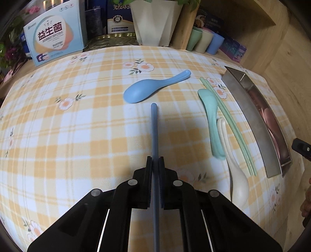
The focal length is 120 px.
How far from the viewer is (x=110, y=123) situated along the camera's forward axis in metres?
0.156

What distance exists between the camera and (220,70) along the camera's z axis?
0.978ft

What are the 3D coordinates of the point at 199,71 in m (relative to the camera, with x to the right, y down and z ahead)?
(0.115, -0.147, 0.264)

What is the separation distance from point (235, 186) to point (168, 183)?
0.123 meters

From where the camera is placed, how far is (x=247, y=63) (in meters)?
0.420

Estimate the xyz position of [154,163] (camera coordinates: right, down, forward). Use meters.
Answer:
(0.001, 0.036, 0.123)

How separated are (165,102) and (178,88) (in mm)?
49

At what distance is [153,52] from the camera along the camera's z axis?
0.922 ft

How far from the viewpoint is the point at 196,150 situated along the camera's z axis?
0.505ft

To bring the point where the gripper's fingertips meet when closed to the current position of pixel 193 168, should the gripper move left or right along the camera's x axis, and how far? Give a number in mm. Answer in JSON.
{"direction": "right", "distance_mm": 50}

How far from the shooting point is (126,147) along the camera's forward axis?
0.471 ft

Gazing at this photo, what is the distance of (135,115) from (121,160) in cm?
6.8

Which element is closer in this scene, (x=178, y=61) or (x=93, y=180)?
(x=93, y=180)

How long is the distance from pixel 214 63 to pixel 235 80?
145 mm

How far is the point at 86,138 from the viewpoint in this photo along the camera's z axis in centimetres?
14.0

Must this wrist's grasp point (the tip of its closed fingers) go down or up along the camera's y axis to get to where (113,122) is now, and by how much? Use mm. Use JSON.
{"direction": "up", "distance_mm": 44}

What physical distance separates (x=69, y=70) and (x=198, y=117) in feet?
1.000

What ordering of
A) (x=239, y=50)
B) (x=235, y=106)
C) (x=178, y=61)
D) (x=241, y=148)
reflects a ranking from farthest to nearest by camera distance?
(x=239, y=50)
(x=178, y=61)
(x=235, y=106)
(x=241, y=148)

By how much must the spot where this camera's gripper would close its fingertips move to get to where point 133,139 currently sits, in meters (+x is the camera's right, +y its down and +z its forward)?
(-0.026, -0.022, 0.019)

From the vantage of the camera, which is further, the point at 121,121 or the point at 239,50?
the point at 239,50

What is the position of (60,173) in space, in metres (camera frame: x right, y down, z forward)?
(-0.121, 0.057, 0.110)

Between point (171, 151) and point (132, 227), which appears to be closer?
point (132, 227)

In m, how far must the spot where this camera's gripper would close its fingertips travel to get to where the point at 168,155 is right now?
0.023

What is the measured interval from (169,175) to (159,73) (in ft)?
0.674

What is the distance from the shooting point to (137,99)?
0.175m

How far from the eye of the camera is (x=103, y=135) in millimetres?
146

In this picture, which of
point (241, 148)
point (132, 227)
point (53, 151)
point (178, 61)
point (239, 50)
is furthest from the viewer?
point (239, 50)
